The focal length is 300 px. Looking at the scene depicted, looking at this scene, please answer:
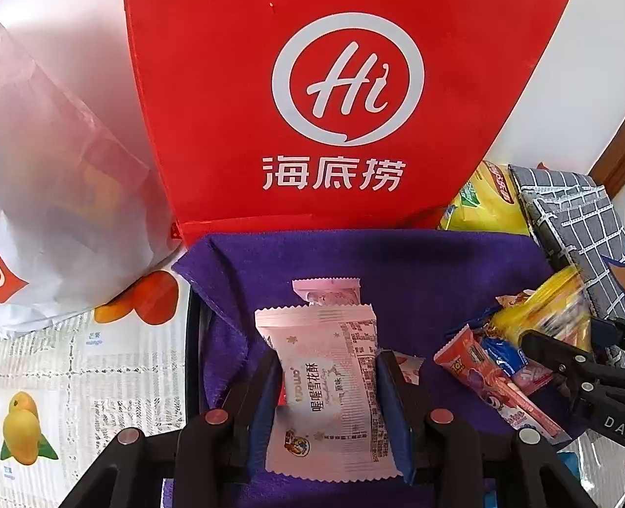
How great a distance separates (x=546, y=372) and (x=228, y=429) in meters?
0.241

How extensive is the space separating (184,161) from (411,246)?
0.187 m

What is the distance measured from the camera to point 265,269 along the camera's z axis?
0.232 meters

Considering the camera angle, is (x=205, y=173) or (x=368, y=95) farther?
(x=205, y=173)

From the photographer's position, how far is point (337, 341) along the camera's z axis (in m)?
0.122

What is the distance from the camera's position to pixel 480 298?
9.58 inches

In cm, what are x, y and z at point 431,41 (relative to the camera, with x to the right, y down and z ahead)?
(6.0, -11.4, 12.1)

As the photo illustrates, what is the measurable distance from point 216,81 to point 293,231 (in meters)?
0.125

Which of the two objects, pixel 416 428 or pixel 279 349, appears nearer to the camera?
pixel 416 428

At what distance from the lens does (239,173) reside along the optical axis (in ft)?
0.600

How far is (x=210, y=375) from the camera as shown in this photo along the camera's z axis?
0.546 feet

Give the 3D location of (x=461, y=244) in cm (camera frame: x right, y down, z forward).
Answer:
(13.6, -1.1, 25.3)

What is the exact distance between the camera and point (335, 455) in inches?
3.65

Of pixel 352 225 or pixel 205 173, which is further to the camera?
pixel 352 225

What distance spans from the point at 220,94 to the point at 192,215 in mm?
95

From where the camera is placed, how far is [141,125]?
0.217 metres

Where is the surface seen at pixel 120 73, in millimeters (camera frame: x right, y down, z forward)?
(-157, -151, 176)

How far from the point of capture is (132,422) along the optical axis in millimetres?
158

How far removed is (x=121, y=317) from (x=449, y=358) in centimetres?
25.9

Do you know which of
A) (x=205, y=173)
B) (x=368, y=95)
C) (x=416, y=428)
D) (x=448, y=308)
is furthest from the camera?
(x=448, y=308)

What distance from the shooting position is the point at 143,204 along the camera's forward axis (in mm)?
207

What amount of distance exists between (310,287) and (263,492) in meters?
0.145

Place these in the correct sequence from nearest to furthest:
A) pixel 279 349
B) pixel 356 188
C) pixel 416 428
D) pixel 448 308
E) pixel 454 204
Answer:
pixel 416 428 → pixel 279 349 → pixel 356 188 → pixel 448 308 → pixel 454 204
